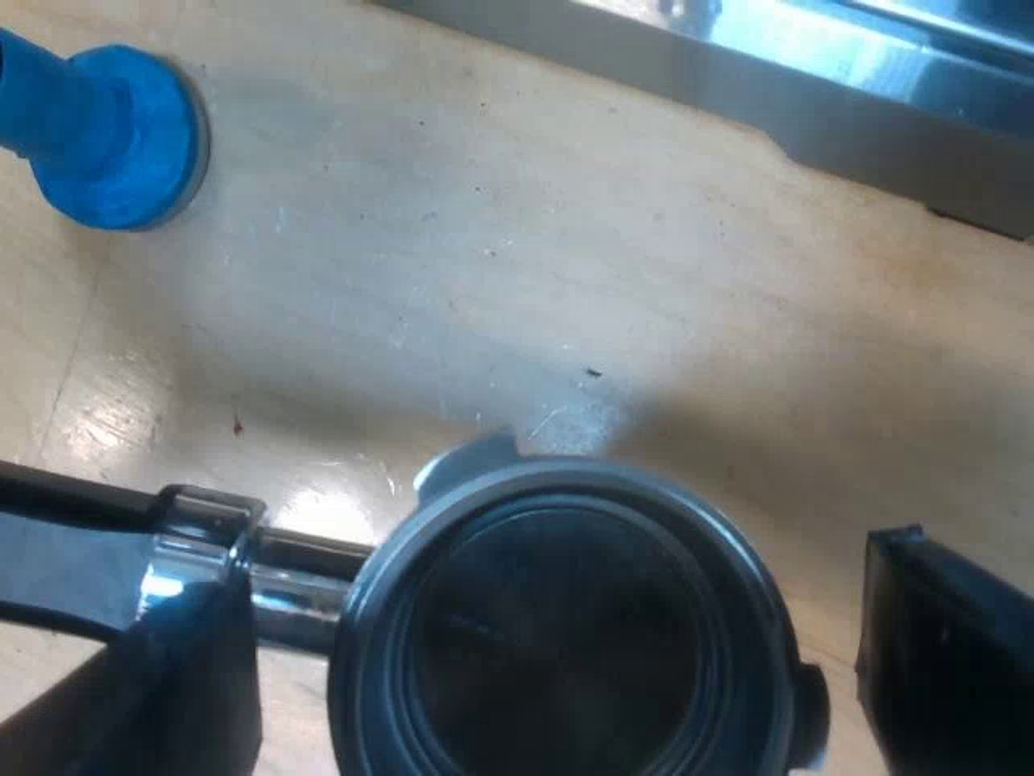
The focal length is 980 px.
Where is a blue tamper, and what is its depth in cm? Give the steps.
Location: (115, 136)
Edges: (87, 226), (110, 45)
Apparent size = sqrt((110 - 87)**2 + (226 - 45)**2) = 182 px
Physical size ~ 5.0 cm
Distance = focal length * physical size / apparent size = 980 * 5.0 / 182 = 26.9 cm
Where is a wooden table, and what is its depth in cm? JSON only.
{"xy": [487, 275], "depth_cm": 26.8}
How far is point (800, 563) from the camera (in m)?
0.252
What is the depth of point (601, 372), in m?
0.262
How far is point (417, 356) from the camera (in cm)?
27.2
